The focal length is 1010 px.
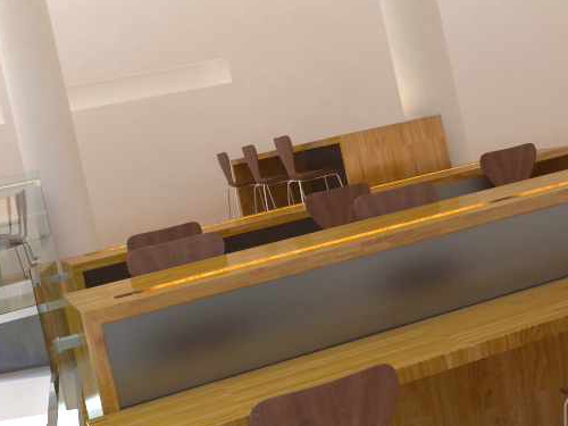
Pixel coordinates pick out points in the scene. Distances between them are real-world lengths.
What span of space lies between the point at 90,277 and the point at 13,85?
237 cm

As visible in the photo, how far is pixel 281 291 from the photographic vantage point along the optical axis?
3.30 m

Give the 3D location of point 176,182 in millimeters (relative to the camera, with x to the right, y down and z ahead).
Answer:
(-1048, -309, 10089)

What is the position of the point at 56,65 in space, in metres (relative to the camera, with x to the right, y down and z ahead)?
(-1.76, -1.15, 7.99)

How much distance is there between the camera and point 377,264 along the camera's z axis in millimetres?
3393

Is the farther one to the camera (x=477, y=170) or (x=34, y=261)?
(x=477, y=170)

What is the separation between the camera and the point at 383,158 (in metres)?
6.78

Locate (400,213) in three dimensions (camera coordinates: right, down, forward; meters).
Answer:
(0.48, 0.00, 4.12)

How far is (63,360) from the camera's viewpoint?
3529 mm

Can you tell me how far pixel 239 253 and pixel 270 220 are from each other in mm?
1854

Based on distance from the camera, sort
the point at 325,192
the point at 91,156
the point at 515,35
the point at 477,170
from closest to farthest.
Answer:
1. the point at 325,192
2. the point at 477,170
3. the point at 515,35
4. the point at 91,156

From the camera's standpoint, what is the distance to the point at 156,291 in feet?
10.6

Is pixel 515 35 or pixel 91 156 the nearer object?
pixel 515 35

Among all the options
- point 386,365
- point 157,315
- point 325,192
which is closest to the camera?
point 386,365

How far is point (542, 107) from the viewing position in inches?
351

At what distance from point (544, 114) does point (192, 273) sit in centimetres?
606

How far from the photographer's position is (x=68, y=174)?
795 centimetres

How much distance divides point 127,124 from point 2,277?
13.4 feet

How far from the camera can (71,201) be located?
313 inches

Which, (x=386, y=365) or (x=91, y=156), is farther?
(x=91, y=156)

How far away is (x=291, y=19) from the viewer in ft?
34.2

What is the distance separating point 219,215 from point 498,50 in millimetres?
3199

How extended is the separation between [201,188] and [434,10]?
142 inches
